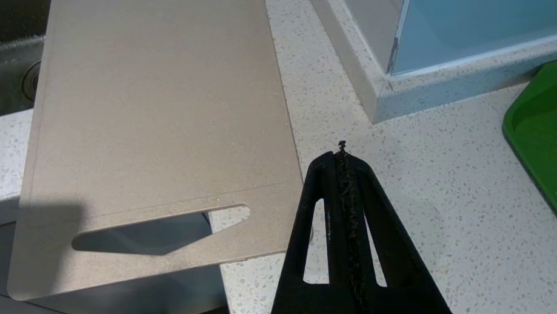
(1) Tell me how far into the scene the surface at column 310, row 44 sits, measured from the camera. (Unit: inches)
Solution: 17.3 in
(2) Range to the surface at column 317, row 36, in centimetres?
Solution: 44.4 cm
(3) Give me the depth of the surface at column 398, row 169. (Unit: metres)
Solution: 0.355 m
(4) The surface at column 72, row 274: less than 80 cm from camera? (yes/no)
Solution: yes
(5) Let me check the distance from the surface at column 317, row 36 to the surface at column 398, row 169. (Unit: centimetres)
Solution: 18.4 cm
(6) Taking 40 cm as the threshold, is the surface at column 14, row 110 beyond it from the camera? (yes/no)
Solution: yes
